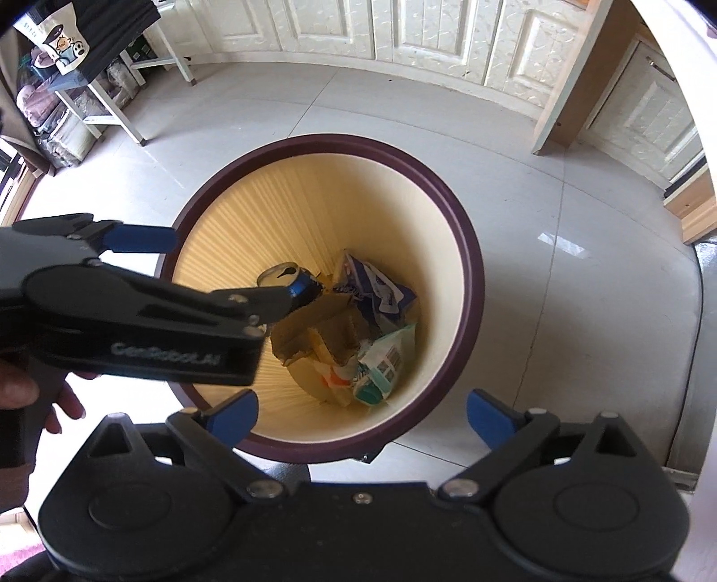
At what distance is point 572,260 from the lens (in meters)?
0.715

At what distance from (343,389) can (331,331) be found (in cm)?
8.2

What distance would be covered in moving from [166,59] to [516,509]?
1.613 metres

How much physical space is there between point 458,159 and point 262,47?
834 mm

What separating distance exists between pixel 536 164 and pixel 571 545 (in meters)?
0.975

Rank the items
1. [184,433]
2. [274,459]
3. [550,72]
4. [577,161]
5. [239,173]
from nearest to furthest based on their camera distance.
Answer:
1. [184,433]
2. [274,459]
3. [239,173]
4. [550,72]
5. [577,161]

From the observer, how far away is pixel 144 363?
8.4 centimetres

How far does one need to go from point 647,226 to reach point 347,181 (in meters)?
0.977

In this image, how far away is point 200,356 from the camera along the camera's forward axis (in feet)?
0.310

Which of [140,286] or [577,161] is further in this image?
[577,161]

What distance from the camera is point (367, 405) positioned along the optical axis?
1.260 feet

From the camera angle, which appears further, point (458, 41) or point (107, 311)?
point (458, 41)

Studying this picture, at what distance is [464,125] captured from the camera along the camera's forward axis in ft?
2.702

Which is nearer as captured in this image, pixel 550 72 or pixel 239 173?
pixel 239 173

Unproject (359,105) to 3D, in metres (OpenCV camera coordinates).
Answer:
(-0.019, -0.617, 0.866)

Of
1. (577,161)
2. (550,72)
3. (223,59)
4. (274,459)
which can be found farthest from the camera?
(223,59)

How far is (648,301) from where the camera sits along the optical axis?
2.205 ft

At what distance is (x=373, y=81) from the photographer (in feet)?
2.917

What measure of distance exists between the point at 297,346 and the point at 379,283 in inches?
5.00

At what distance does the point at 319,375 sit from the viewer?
44.9 cm

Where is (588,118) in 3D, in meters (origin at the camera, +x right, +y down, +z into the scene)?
(0.651, -0.565, 0.692)

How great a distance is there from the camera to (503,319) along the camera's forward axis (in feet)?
2.294

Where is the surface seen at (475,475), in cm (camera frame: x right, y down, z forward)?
(2.3, 3.4, 6.0)
